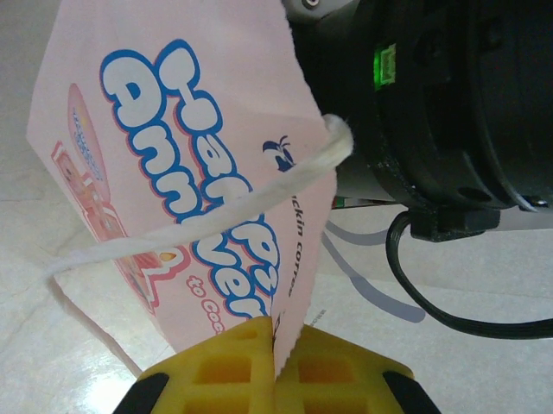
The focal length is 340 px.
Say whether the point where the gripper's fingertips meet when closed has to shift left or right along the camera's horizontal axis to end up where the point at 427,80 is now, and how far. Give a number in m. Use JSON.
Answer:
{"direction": "right", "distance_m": 0.029}

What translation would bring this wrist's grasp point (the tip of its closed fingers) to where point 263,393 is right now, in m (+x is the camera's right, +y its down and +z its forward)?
(-0.002, -0.004, -0.036)

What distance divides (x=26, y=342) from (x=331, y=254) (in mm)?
330

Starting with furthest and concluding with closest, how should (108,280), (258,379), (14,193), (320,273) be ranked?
1. (320,273)
2. (108,280)
3. (14,193)
4. (258,379)

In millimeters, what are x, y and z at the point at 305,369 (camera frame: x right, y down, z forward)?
(7, 33, 70)

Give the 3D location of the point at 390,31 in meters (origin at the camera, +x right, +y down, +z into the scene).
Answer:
(0.025, -0.037, 0.070)

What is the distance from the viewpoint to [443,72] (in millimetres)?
63

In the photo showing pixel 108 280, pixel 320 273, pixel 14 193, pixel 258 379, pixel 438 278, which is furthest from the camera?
pixel 438 278

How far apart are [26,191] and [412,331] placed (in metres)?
0.52

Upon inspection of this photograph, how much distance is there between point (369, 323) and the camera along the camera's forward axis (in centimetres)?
47.0

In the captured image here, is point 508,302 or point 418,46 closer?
point 418,46

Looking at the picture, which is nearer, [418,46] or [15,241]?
[418,46]

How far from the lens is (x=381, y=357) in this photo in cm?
6.8

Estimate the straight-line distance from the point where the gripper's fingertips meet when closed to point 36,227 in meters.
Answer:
0.29

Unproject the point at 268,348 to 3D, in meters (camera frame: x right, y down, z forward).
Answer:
(-0.001, 0.030, 0.072)

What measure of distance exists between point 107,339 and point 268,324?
302mm

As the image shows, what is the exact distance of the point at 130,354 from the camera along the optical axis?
332 millimetres

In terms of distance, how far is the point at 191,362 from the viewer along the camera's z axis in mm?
67

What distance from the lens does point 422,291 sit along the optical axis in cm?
48.3

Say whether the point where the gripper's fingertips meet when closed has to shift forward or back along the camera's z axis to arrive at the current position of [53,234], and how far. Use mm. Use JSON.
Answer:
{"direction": "forward", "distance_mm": 205}

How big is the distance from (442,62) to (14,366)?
0.38 metres

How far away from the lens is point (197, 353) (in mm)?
70

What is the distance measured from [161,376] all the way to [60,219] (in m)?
0.29

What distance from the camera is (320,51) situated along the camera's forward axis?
8.9 cm

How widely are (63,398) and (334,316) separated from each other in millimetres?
307

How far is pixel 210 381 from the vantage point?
0.07 m

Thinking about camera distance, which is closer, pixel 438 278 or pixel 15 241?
pixel 15 241
